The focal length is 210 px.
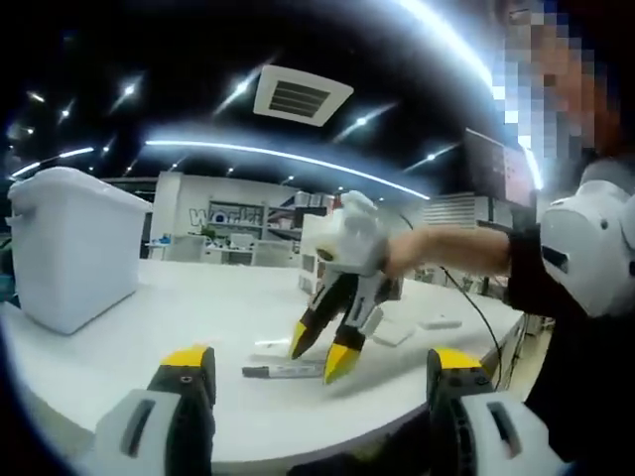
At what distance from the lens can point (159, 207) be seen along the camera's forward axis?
156.30 inches

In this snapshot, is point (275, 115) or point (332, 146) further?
point (332, 146)

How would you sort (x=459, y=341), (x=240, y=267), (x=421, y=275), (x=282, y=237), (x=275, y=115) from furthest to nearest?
(x=282, y=237)
(x=421, y=275)
(x=275, y=115)
(x=240, y=267)
(x=459, y=341)

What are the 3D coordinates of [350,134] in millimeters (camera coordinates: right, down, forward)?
(470, -1878, 2937)

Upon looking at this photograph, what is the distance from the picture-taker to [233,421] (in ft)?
0.433

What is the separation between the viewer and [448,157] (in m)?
3.006

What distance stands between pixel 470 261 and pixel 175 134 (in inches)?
167.82

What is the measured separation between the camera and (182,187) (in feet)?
14.582

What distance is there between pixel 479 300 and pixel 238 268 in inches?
48.17

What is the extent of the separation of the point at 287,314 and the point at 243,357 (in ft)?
0.695

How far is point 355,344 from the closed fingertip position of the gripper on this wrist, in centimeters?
9.3

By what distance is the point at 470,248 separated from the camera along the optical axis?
26.5cm

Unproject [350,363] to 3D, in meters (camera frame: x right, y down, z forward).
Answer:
(0.031, 0.118, 0.198)

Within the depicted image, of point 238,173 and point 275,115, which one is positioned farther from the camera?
point 238,173

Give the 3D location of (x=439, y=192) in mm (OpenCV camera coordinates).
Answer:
(3067, -1542, 4674)

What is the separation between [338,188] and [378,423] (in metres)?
5.945

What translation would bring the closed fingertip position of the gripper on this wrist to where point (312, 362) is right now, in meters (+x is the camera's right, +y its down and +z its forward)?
(-0.010, 0.100, 0.133)

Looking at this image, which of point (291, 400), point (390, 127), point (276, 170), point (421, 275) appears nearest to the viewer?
point (291, 400)

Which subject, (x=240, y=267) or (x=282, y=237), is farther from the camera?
(x=282, y=237)

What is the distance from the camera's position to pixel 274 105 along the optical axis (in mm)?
1952

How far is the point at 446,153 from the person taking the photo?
2904 mm

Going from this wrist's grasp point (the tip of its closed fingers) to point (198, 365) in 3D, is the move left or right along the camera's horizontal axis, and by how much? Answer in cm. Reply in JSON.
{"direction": "left", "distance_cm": 5.5}

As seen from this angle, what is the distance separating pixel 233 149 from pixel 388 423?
182.38 inches

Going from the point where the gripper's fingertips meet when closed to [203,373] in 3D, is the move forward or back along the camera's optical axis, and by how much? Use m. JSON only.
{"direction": "back", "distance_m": 0.049}

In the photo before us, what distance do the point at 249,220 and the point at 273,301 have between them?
5.069m

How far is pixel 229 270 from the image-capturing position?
3.341 ft

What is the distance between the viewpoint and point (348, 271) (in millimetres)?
232
